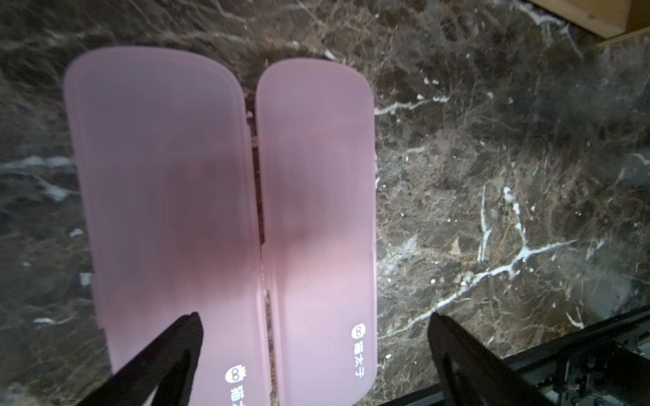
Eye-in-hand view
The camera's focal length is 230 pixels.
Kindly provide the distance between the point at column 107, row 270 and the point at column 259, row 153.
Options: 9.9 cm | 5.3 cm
9.9 cm

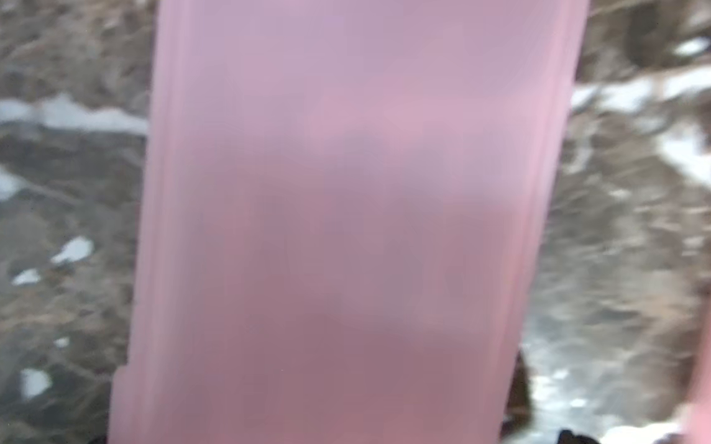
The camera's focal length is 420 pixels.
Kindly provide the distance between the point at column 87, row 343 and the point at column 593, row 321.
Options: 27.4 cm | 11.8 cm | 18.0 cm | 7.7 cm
11.8 cm

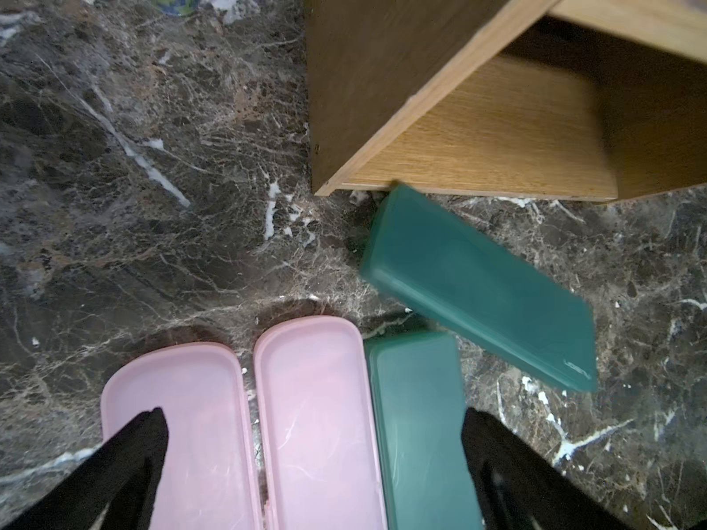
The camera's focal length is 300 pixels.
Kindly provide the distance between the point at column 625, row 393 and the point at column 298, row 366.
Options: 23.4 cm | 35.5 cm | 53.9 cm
35.5 cm

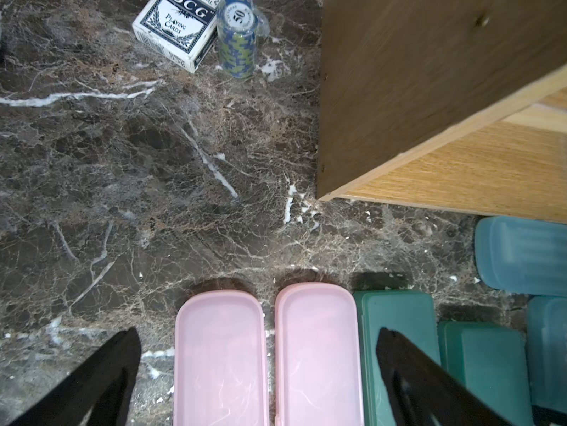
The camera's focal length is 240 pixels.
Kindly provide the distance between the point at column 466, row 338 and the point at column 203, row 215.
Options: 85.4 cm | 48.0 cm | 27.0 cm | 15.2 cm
27.0 cm

